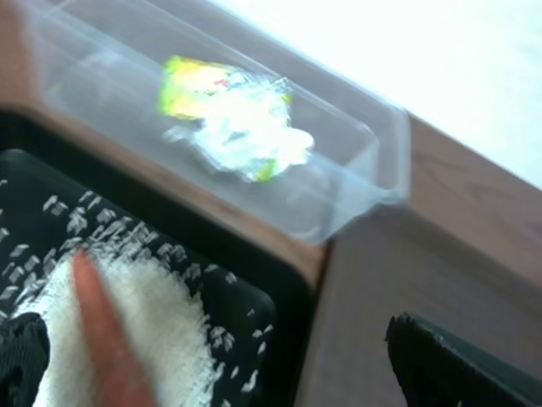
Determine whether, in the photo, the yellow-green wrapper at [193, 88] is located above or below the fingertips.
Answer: In the photo, the yellow-green wrapper at [193, 88] is above the fingertips.
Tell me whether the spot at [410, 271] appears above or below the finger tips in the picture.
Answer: The spot at [410, 271] appears above the finger tips in the picture.
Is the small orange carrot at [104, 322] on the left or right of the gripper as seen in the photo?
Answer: My answer: left.
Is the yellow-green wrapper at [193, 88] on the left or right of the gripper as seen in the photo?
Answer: My answer: left.
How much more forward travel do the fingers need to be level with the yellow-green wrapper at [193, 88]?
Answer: Around 19.5 centimeters to go.
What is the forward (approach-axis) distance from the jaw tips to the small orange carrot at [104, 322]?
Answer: About 9.4 centimeters along the axis.
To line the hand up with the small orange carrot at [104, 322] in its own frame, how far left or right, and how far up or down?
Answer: Shift 6.7 centimeters left and 8.8 centimeters down.
